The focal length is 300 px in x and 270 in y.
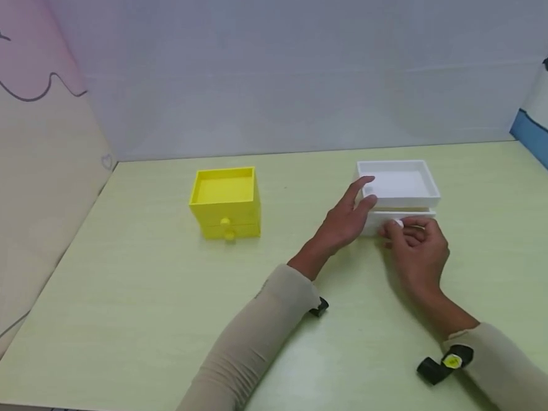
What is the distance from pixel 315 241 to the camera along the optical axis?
0.441 metres

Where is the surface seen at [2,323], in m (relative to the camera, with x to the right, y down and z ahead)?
(-0.449, 0.216, 0.453)

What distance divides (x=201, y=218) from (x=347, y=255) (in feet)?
0.886

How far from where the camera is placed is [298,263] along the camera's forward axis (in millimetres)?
427

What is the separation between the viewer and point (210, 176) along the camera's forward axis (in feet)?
1.778

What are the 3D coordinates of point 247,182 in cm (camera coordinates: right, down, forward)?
(-4.9, -4.7, 52.7)

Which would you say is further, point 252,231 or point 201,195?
point 252,231

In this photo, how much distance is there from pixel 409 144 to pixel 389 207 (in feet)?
1.008

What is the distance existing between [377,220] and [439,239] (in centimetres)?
10.5

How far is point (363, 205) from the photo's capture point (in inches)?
18.32

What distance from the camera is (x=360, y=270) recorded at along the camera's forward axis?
52.0 centimetres

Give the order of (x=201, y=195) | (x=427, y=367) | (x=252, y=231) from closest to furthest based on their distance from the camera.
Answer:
(x=427, y=367) < (x=201, y=195) < (x=252, y=231)

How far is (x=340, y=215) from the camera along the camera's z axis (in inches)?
18.19

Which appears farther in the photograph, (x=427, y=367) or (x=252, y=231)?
(x=252, y=231)

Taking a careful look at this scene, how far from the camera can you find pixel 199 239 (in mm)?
589

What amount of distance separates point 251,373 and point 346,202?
298 millimetres

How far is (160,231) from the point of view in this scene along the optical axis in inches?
23.83

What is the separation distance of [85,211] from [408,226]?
2.194 feet

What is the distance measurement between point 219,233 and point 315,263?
20.5cm

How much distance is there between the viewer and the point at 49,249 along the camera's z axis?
0.537 m

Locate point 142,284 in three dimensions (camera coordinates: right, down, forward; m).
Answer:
(-0.242, 0.161, 0.526)

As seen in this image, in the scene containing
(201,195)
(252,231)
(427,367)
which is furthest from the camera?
(252,231)
